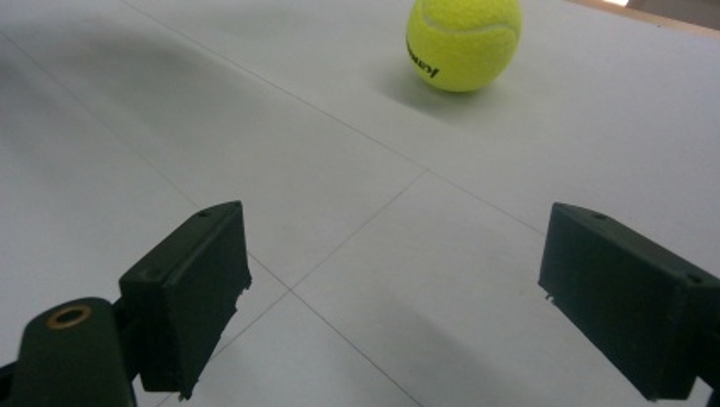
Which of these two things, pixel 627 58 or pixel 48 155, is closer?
pixel 48 155

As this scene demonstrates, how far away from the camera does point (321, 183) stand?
0.589 feet

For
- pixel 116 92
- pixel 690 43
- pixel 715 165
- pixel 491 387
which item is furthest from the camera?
pixel 690 43

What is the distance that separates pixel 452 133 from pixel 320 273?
0.116m

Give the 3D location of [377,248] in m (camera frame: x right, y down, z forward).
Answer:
(0.008, 0.019, 0.155)

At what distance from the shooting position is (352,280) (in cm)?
14.5

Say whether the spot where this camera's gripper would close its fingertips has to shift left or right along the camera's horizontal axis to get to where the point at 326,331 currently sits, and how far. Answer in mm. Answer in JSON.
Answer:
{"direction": "left", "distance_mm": 20}

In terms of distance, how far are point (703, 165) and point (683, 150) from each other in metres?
0.013

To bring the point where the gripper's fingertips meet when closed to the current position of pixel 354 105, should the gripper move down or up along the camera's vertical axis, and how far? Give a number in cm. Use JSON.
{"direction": "up", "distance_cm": 6.9}

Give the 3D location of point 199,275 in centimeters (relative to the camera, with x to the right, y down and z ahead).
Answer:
(-3.3, 1.5, 7.6)

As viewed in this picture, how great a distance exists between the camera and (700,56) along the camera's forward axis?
28.2 centimetres

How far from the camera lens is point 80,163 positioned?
0.185m

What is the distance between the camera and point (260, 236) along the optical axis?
0.158 meters

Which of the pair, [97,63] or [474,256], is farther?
[97,63]

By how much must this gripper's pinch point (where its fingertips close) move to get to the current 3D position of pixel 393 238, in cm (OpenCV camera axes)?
(0.6, 0.6, 4.7)

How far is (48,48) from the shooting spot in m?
0.263

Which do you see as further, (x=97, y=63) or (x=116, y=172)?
(x=97, y=63)

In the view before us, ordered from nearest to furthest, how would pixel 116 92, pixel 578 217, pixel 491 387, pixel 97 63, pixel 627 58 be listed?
pixel 578 217
pixel 491 387
pixel 116 92
pixel 97 63
pixel 627 58

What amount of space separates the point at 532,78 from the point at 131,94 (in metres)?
0.264

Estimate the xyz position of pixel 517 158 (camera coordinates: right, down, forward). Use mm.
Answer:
(85, -25, 197)

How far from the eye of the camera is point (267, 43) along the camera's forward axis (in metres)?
0.279

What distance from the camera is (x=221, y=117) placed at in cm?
21.4

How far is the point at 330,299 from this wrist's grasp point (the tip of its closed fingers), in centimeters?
4.3

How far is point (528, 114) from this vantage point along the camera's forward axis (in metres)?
0.225

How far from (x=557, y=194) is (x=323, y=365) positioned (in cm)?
13.7

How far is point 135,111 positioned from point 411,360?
20.6 cm

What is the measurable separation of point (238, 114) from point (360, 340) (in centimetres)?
15.1
